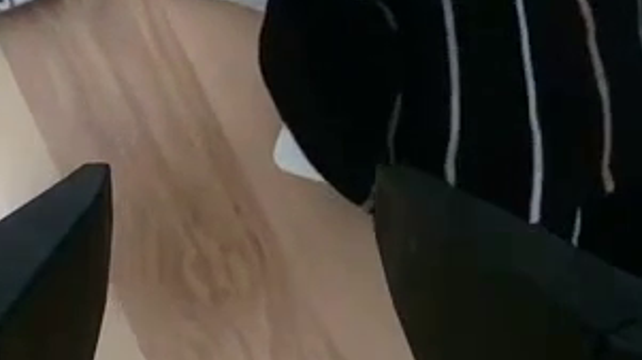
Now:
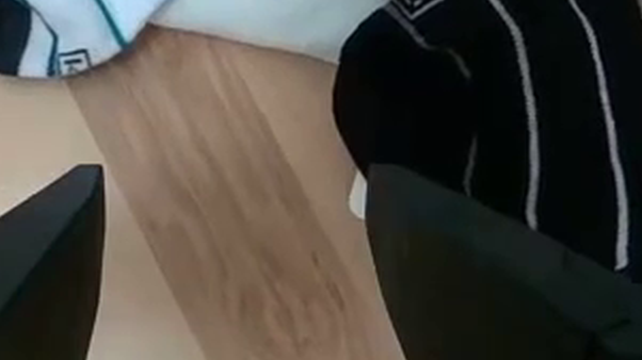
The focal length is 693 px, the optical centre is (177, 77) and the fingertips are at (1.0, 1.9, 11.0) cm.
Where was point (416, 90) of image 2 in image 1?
[343, 41]
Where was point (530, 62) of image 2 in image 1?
[455, 16]
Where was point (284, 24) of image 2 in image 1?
out of view
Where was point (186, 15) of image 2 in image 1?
out of view
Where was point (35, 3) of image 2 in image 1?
out of view
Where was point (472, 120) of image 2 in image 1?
[397, 74]
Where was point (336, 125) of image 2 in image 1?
[263, 77]
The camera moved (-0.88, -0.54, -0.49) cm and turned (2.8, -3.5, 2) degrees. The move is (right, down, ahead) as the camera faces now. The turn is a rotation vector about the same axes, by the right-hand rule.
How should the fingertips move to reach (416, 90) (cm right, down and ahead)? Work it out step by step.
Match in image 1: (343, 41)
Lens distortion: small
Corrected for the turn = (343, 41) rotated by (-2.8, 3.5, -2) degrees = (387, 68)
Parallax in x = 387 - 416 = -29 px
Pixels from centre = 387 - 177 = 210 px
Depth = (focal length × move right - pixels from centre × move ahead) / parallax = (693 × (-0.88) - 210 × (-0.49)) / (-29) = (-609.84 - (-102.9)) / (-29) = -506.94 / (-29) = 17.5 cm
Right of the camera = (x - centre x) × depth / focal length = (416 - 177) × 17.5 / 693 = 6.0 cm
Down from the camera = (y - centre y) × depth / focal length = (90 - 77) × 17.5 / 693 = 0.3 cm
Offset = (right, down, depth) - fingertips = (6.0, 0.3, 17.5) - (1.0, 1.9, 11.0) = (5.0, -1.6, 6.5) cm
If I closed now, would that point be between the fingertips? no
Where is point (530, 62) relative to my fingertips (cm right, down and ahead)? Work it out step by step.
Match in image 1: (455, 16)
Lens distortion: small
Corrected for the turn = (455, 16) rotated by (-2.8, 3.5, -2) degrees = (503, 38)
Parallax in x = 503 - 530 = -27 px
Pixels from centre = 503 - 177 = 326 px
Depth = (focal length × move right - pixels from centre × move ahead) / parallax = (693 × (-0.88) - 326 × (-0.49)) / (-27) = (-609.84 - (-159.74)) / (-27) = -450.1 / (-27) = 16.7 cm
Right of the camera = (x - centre x) × depth / focal length = (530 - 177) × 16.7 / 693 = 8.5 cm
Down from the camera = (y - centre y) × depth / focal length = (62 - 77) × 16.7 / 693 = -0.4 cm
Offset = (right, down, depth) - fingertips = (8.5, -0.4, 16.7) - (1.0, 1.9, 11.0) = (7.5, -2.3, 5.7) cm
If I closed now, would that point be between the fingertips? no
